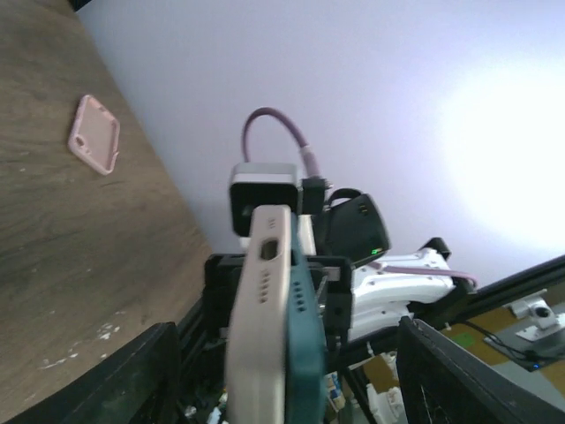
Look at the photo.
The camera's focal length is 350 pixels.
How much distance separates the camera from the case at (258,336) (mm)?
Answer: About 74 millimetres.
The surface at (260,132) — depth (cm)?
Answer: About 78 centimetres.
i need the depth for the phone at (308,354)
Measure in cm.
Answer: About 7 centimetres.
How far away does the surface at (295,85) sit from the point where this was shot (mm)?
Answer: About 751 millimetres.
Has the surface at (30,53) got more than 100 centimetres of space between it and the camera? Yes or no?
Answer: No.
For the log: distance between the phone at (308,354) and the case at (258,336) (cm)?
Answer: About 1 centimetre.
